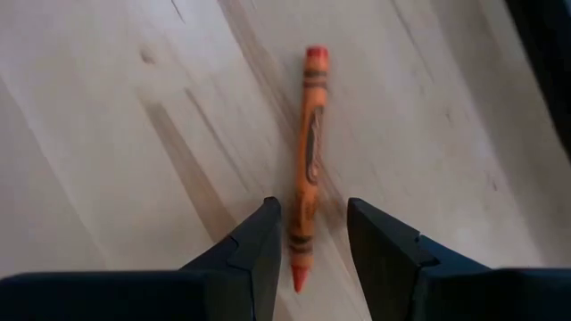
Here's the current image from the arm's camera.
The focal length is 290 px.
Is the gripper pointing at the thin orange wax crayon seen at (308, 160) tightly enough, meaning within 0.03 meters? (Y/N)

Y

